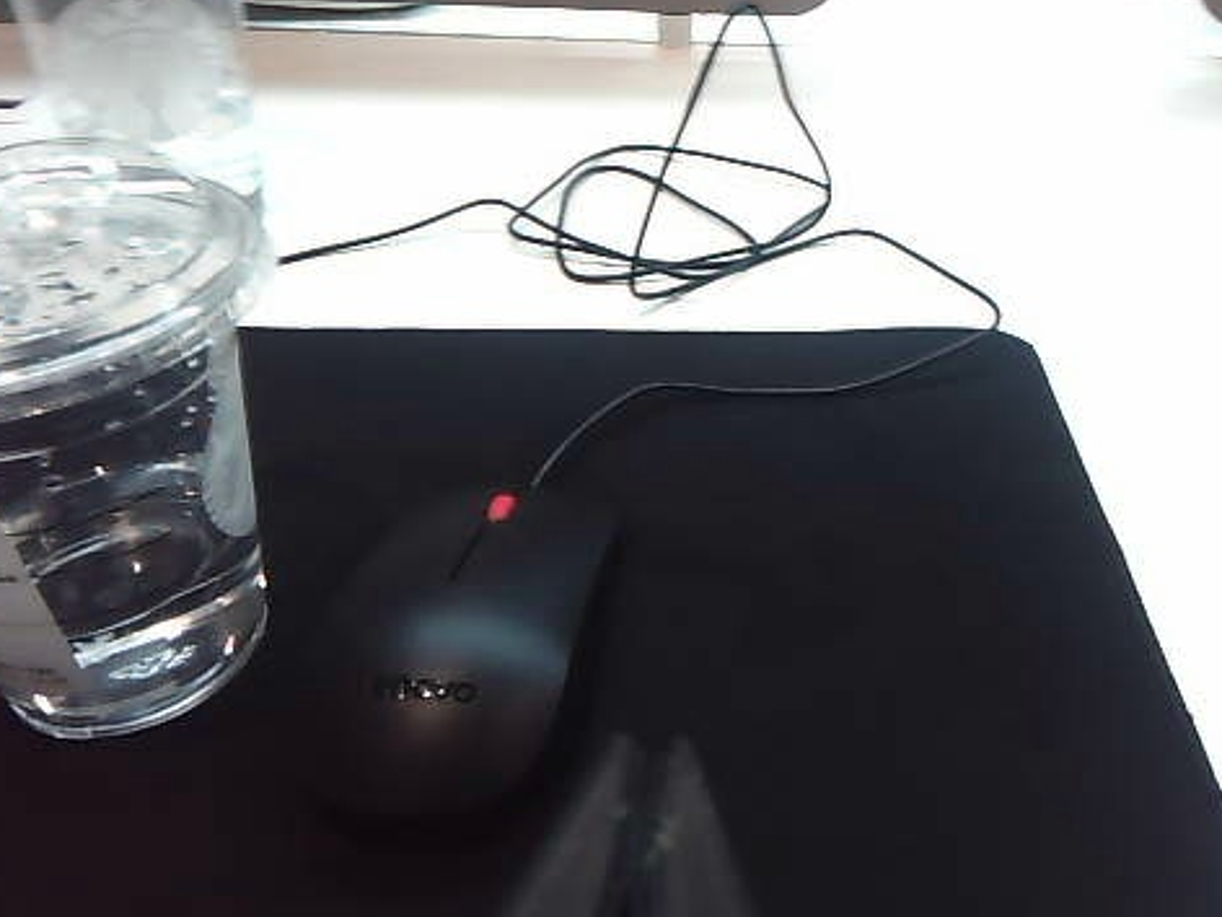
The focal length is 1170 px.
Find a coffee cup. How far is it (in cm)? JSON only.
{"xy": [81, 441], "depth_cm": 22.3}
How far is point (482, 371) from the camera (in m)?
0.398
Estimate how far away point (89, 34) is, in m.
0.418
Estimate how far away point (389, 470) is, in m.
0.352
